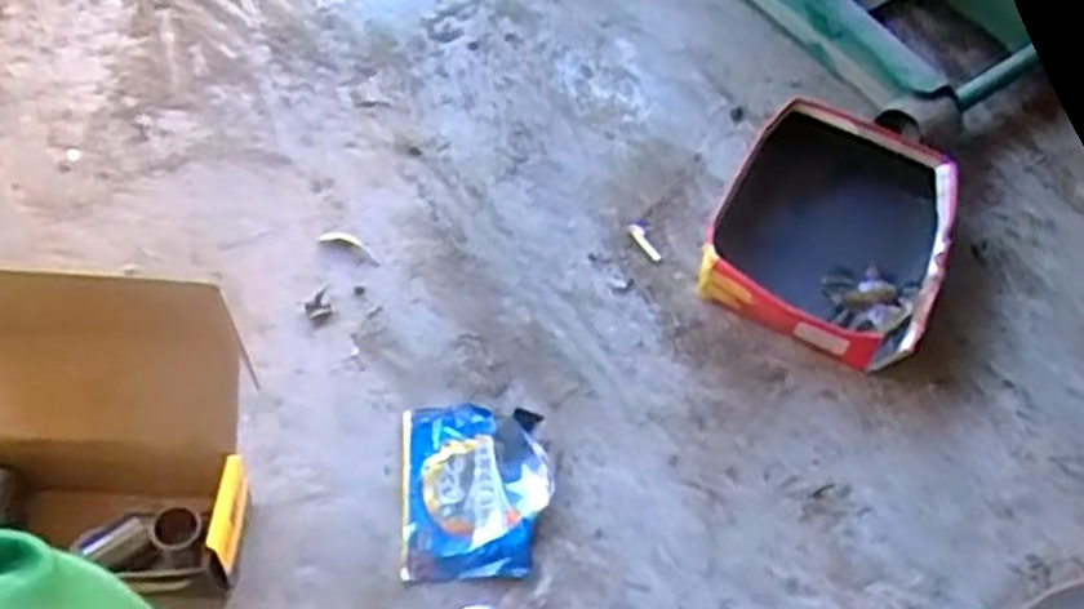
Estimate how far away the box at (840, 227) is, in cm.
82.5
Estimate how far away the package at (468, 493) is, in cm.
69.3
